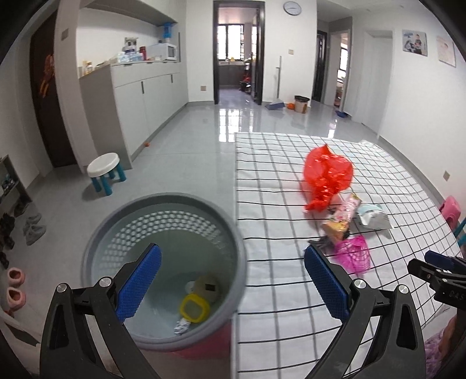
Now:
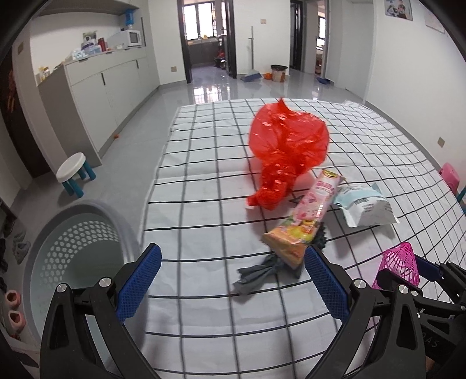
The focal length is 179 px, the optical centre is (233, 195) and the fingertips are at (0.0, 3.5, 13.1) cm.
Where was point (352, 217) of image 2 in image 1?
[364, 220]
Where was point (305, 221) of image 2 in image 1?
[342, 220]
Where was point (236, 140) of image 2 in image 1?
[288, 168]
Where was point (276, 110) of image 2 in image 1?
[323, 152]
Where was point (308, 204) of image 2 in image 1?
[343, 212]
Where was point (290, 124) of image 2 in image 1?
[331, 162]
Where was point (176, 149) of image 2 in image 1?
[246, 167]
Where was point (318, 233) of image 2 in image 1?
[348, 228]
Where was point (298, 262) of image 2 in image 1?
[338, 242]
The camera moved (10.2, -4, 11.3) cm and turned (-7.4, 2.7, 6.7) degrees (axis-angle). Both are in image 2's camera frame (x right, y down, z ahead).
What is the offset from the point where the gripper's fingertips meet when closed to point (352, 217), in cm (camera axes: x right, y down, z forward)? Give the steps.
Match in image 1: (364, 220)
Lens distortion: large, but it has little effect on this depth
Without the rotation = (364, 220) rotated by (7.4, -2.7, -6.7) degrees = (352, 182)
Parallax in y = 182 - 217 = -35 px
Pixels from centre = 182 - 195 = -13 px
Depth = (focal length * move down - pixels from centre * move ahead) / parallax = (179 * (-4) - (-13) * 11.3) / (-35) = (-716 - (-146.9)) / (-35) = -569.1 / (-35) = 16.3 cm
Right of the camera ≈ 13.0 cm
Down from the camera ≈ 2.4 cm
From the fingertips = (right, down, depth) - fingertips = (13.0, 2.4, 16.3) - (0.0, 3.5, 13.1) = (13.0, -1.1, 3.2) cm
If I closed now, would that point be between the fingertips? no
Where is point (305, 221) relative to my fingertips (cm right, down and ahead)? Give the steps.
Match in image 1: (342, 220)
Lens distortion: large, but it has little effect on this depth
Without the rotation = (342, 220) rotated by (7.4, -2.7, -6.7) degrees = (331, 184)
Parallax in y = 184 - 221 = -37 px
Pixels from centre = 184 - 195 = -11 px
Depth = (focal length * move down - pixels from centre * move ahead) / parallax = (179 * (-4) - (-11) * 11.3) / (-37) = (-716 - (-124.3)) / (-37) = -591.7 / (-37) = 16.0 cm
Right of the camera ≈ 7.0 cm
Down from the camera ≈ 2.5 cm
From the fingertips = (right, down, depth) - fingertips = (7.0, 2.5, 16.0) - (0.0, 3.5, 13.1) = (7.0, -1.0, 2.9) cm
If I closed now, would that point be between the fingertips? no
